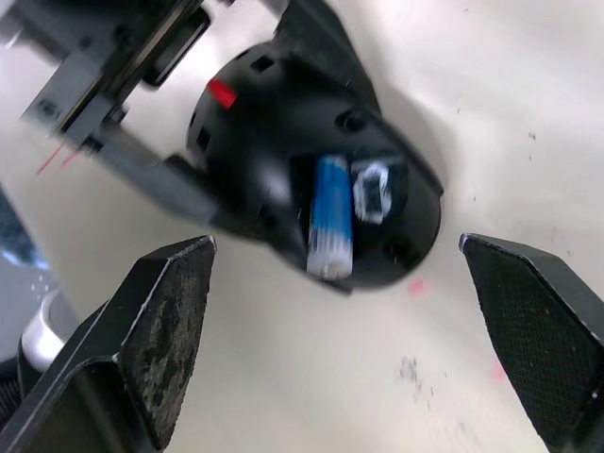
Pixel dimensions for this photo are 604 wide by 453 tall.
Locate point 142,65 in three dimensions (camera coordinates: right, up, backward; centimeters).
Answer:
(-5.2, 4.9, -12.1)

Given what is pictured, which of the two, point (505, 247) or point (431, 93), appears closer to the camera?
point (505, 247)

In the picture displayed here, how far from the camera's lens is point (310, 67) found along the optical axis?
0.131 metres

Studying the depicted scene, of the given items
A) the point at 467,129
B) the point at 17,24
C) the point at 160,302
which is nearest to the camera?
the point at 160,302

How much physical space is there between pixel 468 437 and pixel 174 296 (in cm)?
11.0

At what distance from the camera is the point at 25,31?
111 mm

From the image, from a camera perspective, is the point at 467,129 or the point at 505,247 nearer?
the point at 505,247

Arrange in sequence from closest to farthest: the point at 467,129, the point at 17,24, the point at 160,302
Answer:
the point at 160,302 → the point at 17,24 → the point at 467,129

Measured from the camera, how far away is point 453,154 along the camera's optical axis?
0.450 ft

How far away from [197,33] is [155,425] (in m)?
0.130

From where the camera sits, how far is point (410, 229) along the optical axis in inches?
4.76

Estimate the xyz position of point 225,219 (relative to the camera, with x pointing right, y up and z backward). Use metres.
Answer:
(-0.027, -0.001, -0.130)

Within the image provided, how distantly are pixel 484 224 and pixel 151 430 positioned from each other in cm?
11.8

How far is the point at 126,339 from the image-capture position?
57 mm

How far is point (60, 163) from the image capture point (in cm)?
20.5

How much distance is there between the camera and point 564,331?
63mm

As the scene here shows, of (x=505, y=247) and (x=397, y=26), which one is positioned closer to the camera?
(x=505, y=247)

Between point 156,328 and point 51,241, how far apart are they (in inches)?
6.78

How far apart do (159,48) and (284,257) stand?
0.274ft

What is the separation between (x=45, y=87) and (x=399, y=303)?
132mm

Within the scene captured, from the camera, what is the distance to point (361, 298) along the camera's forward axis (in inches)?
5.53

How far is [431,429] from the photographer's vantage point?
4.96 inches

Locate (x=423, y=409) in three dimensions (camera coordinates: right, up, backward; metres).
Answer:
(0.042, -0.067, -0.128)
